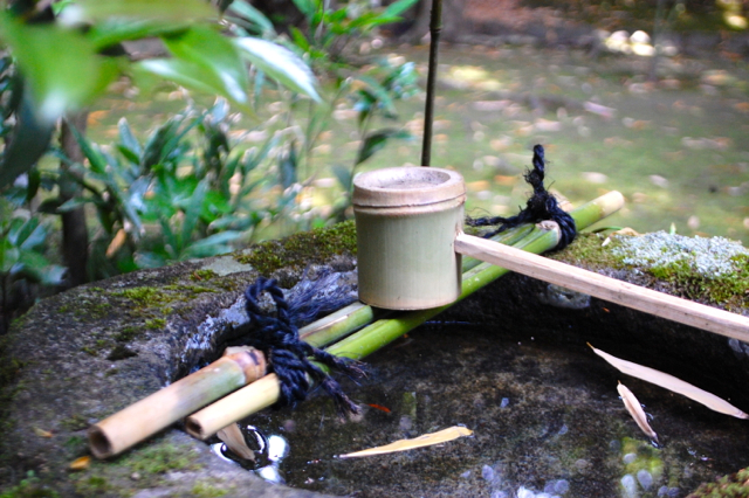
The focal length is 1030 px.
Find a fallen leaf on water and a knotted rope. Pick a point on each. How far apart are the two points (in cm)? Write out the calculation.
Fallen leaf on water: pixel (413, 442), depth ≈ 80.2 cm
Knotted rope: pixel (294, 351), depth ≈ 76.2 cm
Gap in the image plane ≈ 11.7 cm
Depth gap = 80.2 - 76.2 = 4.0 cm
Distance = sqrt(gap in the image plane^2 + depth gap^2) = sqrt(11.7^2 + 4.0^2) = 12.4 cm
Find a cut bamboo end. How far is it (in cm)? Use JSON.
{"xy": [174, 401], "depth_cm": 67.5}
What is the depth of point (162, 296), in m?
0.849
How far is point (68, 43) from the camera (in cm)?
43.6
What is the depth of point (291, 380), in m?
0.739
